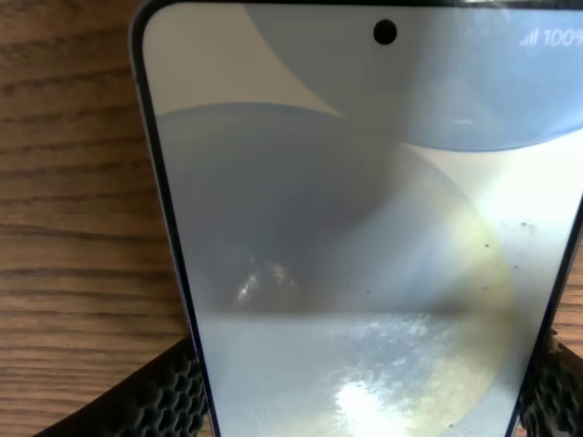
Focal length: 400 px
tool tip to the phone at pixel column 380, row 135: 2.3 inches
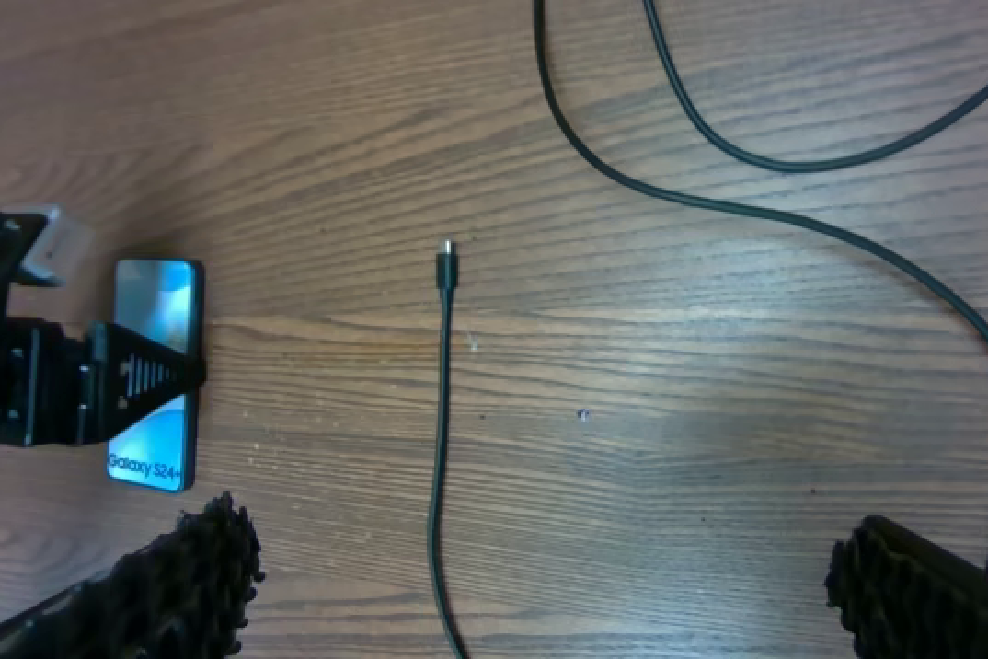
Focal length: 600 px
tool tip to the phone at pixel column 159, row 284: 16.2 inches
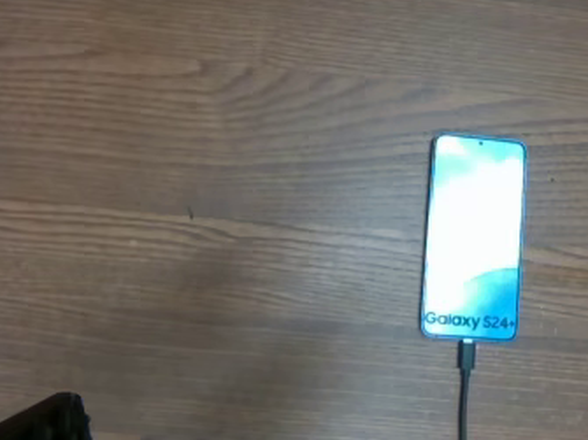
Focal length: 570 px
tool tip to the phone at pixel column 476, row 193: 14.5 inches
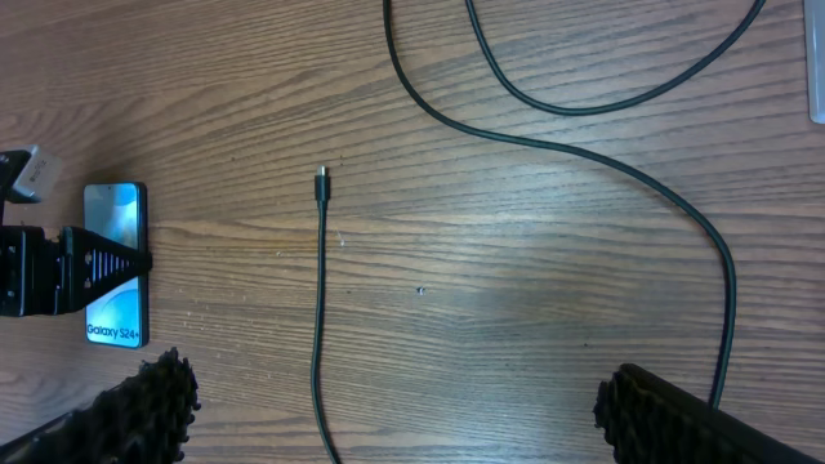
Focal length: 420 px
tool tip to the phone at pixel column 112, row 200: 16.3 inches
